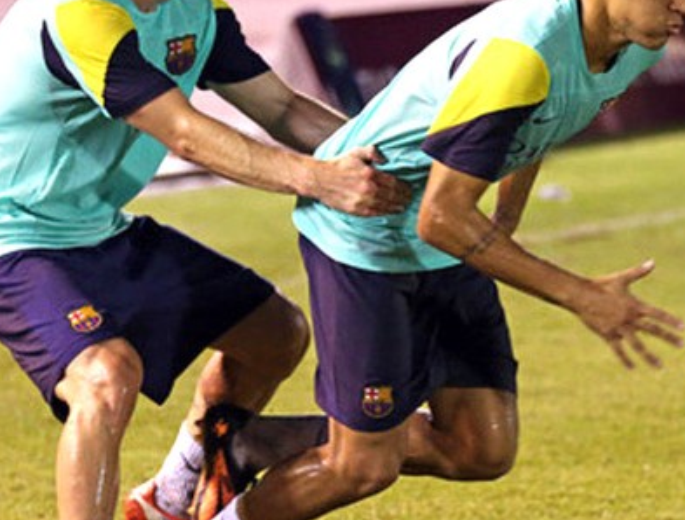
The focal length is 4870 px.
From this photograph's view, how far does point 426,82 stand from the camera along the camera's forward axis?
1148 cm

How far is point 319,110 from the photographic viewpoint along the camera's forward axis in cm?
1291

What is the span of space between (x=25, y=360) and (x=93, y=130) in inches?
23.7

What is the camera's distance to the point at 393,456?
11946 millimetres

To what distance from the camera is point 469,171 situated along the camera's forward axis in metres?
10.9

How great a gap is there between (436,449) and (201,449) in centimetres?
84

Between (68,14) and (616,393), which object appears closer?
(68,14)

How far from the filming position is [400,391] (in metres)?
11.8

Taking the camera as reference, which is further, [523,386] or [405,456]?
[523,386]

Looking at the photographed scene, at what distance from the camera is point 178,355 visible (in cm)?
1246

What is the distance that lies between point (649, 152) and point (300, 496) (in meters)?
20.2

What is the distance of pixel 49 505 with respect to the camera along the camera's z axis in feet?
49.1

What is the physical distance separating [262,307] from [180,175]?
1608 cm

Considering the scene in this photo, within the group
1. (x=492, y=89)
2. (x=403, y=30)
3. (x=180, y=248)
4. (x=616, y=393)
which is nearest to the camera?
(x=492, y=89)

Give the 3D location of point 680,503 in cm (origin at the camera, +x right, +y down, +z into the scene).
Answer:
(105, 75, 1509)

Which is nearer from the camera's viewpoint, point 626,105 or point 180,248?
point 180,248

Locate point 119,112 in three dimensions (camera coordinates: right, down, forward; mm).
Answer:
(-525, -347, 11468)

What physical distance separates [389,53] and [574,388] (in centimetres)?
1270

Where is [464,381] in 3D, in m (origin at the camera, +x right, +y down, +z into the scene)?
(0.31, 0.31, 12.38)

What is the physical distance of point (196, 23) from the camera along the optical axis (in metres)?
12.6

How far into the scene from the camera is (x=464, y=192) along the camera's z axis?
35.8 feet

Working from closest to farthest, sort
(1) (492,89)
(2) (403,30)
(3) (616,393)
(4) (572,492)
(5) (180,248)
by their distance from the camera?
(1) (492,89), (5) (180,248), (4) (572,492), (3) (616,393), (2) (403,30)

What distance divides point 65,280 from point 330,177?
1.05 m
